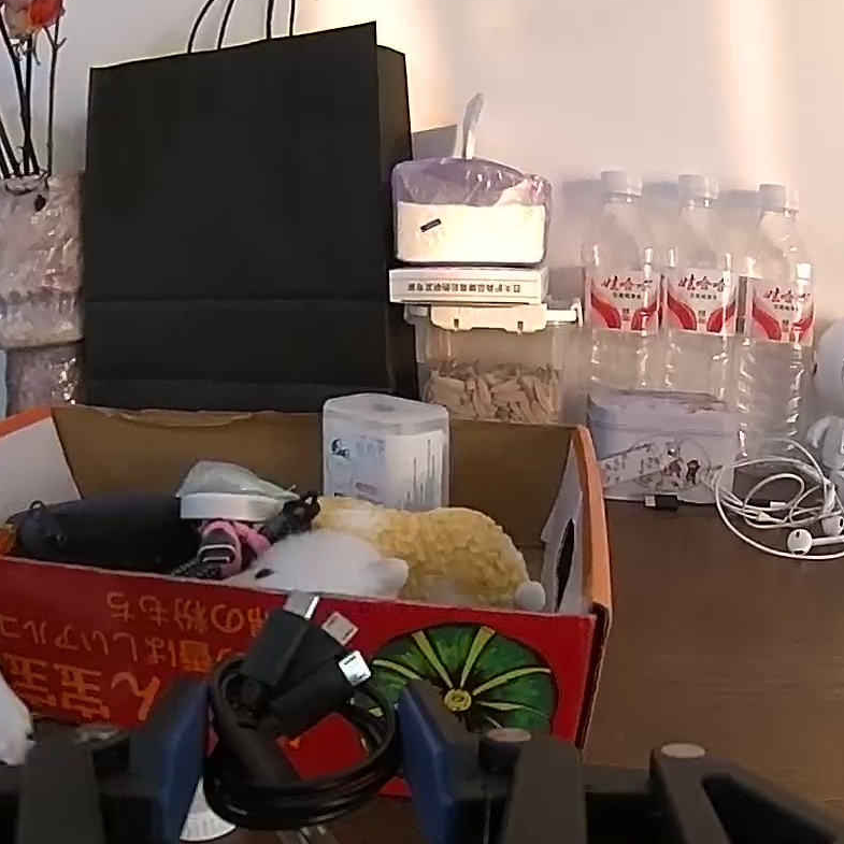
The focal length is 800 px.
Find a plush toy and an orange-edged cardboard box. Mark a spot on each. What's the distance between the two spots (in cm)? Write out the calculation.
Plush toy: pixel (320, 561), depth ≈ 27.1 cm
Orange-edged cardboard box: pixel (87, 644), depth ≈ 25.7 cm
Offset in the image plane ≈ 8.2 cm
Depth offset = 27.1 - 25.7 = 1.4 cm
Total distance = √(offset in the image plane² + depth offset²) = √(8.2² + 1.4²) = 8.3 cm
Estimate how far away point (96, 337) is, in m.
0.643
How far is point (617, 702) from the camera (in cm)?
29.1
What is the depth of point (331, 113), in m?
0.517
